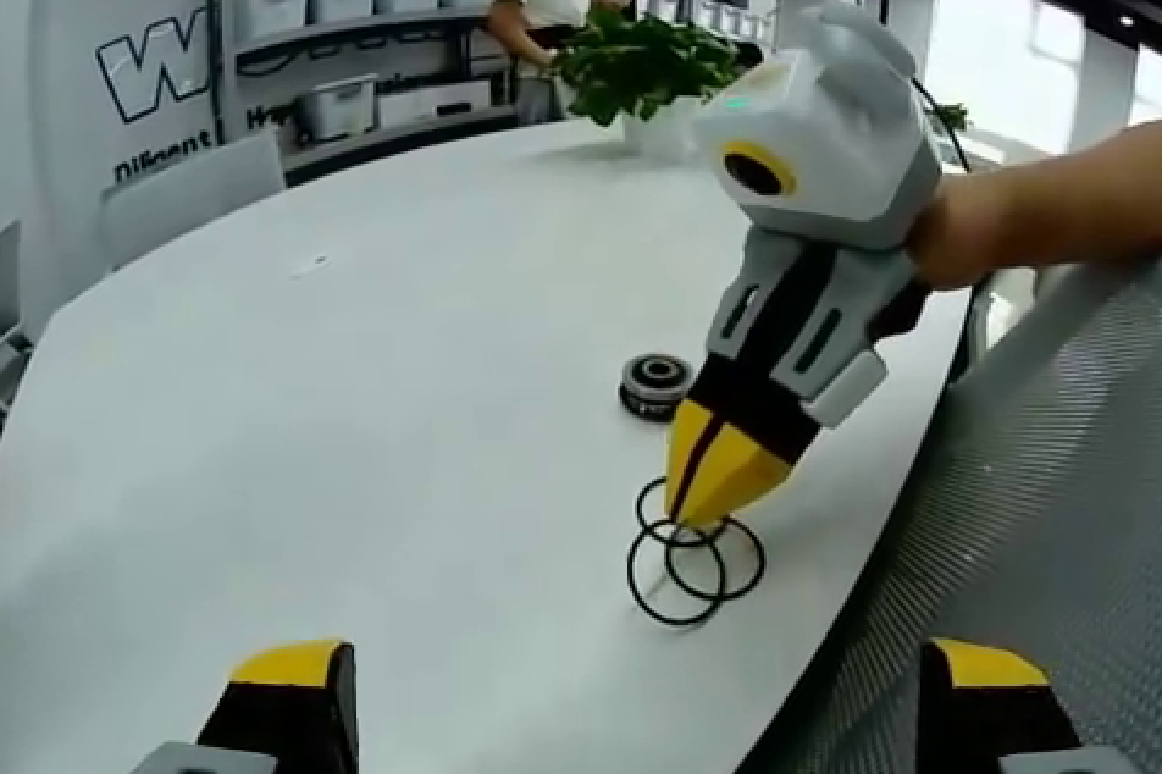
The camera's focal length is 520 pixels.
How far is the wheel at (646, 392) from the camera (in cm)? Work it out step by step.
Physical size ≈ 4.1 cm
Edges: (635, 416), (666, 355)
Size in pixels = sqrt((666 - 635)^2 + (416 - 355)^2) = 68 px
Depth = focal length * physical size / size in pixels = 520 * 4.1 / 68 = 31.4 cm
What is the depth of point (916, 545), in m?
0.244
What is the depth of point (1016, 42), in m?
3.199
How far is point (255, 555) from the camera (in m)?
0.192
